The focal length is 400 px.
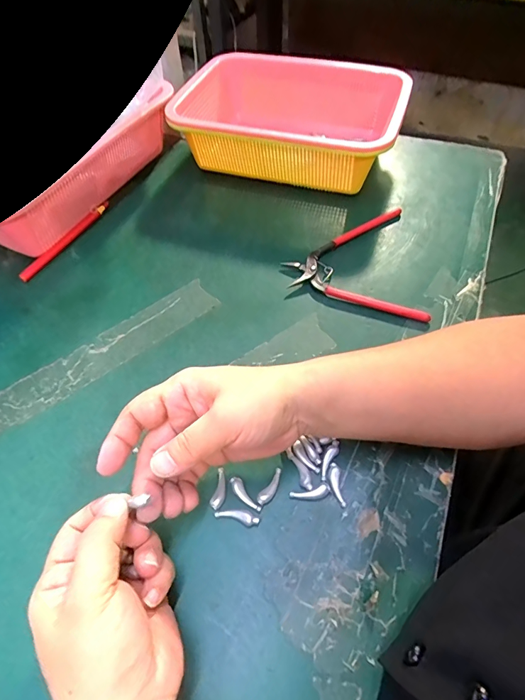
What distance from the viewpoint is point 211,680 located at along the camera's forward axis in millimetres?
231

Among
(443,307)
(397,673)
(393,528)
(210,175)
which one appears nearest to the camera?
(397,673)

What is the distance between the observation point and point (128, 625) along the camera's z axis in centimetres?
19.0

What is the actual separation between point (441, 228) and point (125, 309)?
1.167 ft

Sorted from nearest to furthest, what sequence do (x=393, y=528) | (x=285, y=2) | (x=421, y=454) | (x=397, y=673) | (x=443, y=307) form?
1. (x=397, y=673)
2. (x=393, y=528)
3. (x=421, y=454)
4. (x=443, y=307)
5. (x=285, y=2)

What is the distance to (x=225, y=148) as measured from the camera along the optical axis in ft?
1.539

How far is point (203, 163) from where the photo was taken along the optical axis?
19.74 inches

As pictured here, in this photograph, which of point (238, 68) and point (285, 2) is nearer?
point (238, 68)

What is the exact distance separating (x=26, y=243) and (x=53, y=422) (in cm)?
20.1

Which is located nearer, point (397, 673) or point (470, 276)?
point (397, 673)

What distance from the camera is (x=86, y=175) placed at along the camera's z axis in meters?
0.439

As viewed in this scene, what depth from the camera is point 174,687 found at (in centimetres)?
20.0

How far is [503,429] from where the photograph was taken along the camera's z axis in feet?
0.892

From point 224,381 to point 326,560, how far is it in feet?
0.459

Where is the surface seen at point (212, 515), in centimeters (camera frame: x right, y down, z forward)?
(-3.5, 11.6, 28.1)

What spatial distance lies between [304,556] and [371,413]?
10.6cm

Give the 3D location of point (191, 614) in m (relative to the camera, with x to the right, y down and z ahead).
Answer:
(-0.044, 0.166, 0.250)

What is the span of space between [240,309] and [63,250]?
220 millimetres

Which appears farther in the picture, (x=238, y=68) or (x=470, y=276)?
(x=238, y=68)

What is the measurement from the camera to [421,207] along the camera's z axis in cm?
46.5

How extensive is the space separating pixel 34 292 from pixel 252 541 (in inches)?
13.09

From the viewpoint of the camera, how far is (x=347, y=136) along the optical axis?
1.782ft

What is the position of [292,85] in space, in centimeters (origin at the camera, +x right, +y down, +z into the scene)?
(3.9, -34.6, 52.3)
